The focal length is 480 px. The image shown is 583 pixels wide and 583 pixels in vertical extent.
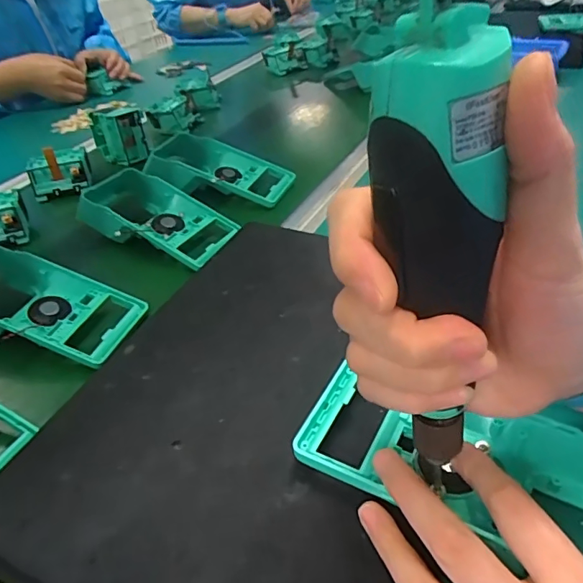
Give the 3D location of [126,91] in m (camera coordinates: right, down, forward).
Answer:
(-0.346, -0.417, 1.032)

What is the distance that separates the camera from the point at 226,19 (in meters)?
1.323

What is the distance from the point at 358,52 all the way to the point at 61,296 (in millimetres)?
886

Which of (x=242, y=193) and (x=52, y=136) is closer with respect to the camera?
(x=242, y=193)

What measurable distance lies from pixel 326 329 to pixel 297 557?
0.165 metres

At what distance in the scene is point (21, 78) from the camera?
921 mm

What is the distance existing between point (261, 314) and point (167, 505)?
166mm

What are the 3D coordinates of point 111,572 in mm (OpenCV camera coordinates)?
(-89, 139, 230)

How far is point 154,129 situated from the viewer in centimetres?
79.1

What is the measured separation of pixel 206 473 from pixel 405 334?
164 millimetres

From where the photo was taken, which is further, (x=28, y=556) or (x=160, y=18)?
(x=160, y=18)

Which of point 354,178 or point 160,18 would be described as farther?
point 160,18

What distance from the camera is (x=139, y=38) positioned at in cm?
188.1

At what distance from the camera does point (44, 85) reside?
36.59 inches

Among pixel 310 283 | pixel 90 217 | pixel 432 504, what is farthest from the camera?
pixel 90 217

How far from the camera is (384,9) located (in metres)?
1.473

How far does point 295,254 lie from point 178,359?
152 mm

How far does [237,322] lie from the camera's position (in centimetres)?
37.9

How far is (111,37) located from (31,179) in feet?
2.169

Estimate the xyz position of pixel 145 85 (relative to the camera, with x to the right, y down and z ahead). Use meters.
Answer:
(-0.316, -0.444, 1.066)

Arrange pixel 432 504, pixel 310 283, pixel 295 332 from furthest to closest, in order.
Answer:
pixel 310 283 → pixel 295 332 → pixel 432 504

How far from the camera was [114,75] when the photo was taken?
1017mm

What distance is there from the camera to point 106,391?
1.056 ft
